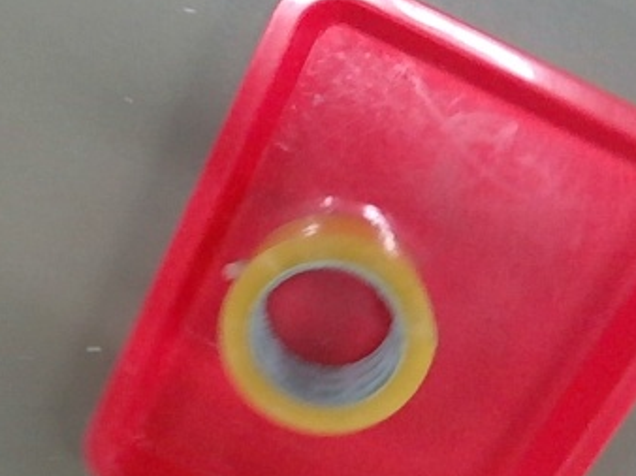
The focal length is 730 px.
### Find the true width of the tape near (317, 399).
11.4 centimeters

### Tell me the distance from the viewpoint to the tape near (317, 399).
40.0 centimeters

